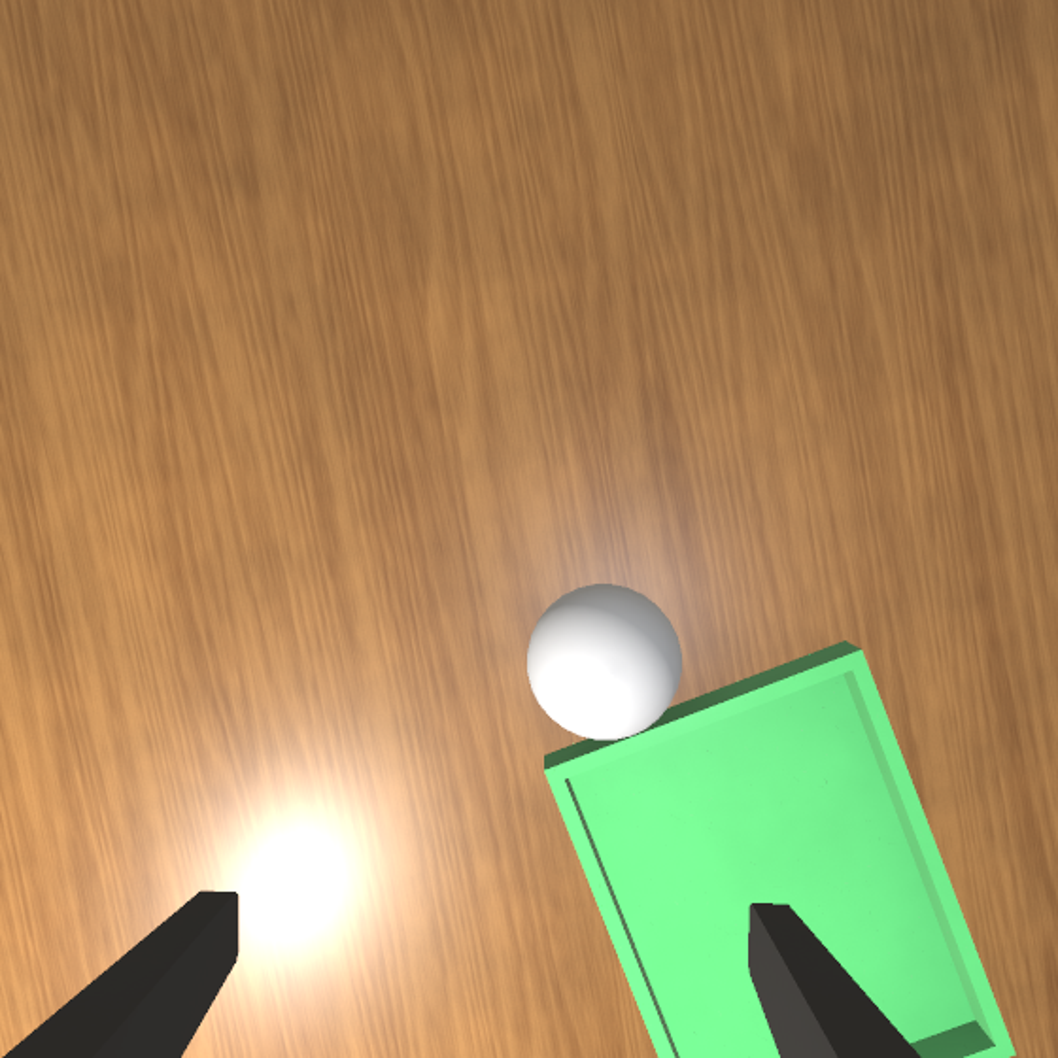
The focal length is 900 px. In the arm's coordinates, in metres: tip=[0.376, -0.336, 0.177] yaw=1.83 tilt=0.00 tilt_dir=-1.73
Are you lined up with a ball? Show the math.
Ball: pixel (603, 662)
Going straight down, the gripper lands at: (527, 650)
Gap right in the picture ≈ 0.031 m
Gap up in the picture ≈ 0.008 m
Picture right, in the arm's axes = (cos(yaw), sin(yaw)) = (cos(1.83), sin(1.83)) = (-0.256, 0.967)
Picture up, in the arm's axes = (-sin(yaw), cos(yaw)) = (-0.967, -0.256)
Move = gap right · picture right + gap up · picture up = 0.031 · (-0.256, 0.967) + 0.008 · (-0.967, -0.256) = (-0.016, 0.028) m
Target = tip + move = (0.376, -0.336) + (-0.016, 0.028) = (0.360, -0.308) m
Length of the move = √((-0.016)² + 0.028²) = 0.032 m
Lined up (within 0.02 m)? 0.032 ≥ 0.02, so no
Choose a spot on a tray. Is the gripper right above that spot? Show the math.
Tray: pixel (773, 834)
Going straight down, the gripper lands at: (527, 650)
Gap right in the picture ≈ 0.116 m
Gap up in the picture ≈ -0.085 m
Picture right, in the arm's axes = (cos(yaw), sin(yaw)) = (cos(1.83), sin(1.83)) = (-0.256, 0.967)
Picture up, in the arm's axes = (-sin(yaw), cos(yaw)) = (-0.967, -0.256)
Move = gap right · picture right + gap up · picture up = 0.116 · (-0.256, 0.967) + (-0.085) · (-0.967, -0.256) = (0.052, 0.134) m
Target = tip + move = (0.376, -0.336) + (0.052, 0.134) = (0.428, -0.202) m
Length of the move = √(0.052² + 0.134²) = 0.144 m
Lined up (within 0.02 m)? 0.144 ≥ 0.02, so no
